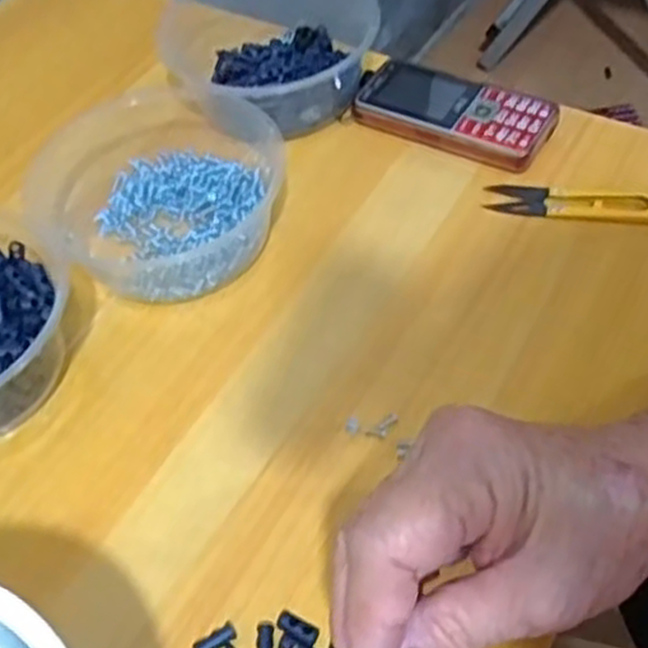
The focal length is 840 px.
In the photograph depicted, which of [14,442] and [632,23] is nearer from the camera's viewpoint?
[14,442]

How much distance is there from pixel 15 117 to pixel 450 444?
503mm

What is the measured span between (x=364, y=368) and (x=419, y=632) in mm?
193

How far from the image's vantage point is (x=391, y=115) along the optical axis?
0.557m

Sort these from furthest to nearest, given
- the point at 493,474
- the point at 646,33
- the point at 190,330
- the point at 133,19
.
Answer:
the point at 646,33 > the point at 133,19 > the point at 190,330 > the point at 493,474

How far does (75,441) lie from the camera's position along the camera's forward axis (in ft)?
1.433

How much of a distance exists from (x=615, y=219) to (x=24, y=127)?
42.2 centimetres

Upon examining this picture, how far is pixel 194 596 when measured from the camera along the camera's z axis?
37.8cm

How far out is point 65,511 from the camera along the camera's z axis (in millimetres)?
413

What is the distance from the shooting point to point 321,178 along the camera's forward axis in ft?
1.809

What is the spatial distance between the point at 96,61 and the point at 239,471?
40.9 centimetres

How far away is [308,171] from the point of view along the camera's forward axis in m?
0.554

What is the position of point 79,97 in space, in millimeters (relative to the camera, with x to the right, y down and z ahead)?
(-184, -171, 657)

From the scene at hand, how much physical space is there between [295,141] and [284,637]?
0.332 m

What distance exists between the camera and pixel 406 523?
0.804ft

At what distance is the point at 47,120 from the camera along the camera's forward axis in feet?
2.095

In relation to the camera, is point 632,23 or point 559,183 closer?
point 559,183

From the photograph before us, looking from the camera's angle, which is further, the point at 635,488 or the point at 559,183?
the point at 559,183

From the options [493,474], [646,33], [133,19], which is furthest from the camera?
[646,33]

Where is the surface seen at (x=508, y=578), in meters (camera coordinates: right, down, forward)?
(0.058, 0.079, 0.255)

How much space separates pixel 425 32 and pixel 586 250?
3.645ft

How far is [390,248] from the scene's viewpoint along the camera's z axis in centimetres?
50.1

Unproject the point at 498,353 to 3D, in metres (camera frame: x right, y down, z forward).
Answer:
(0.092, 0.015, 0.437)
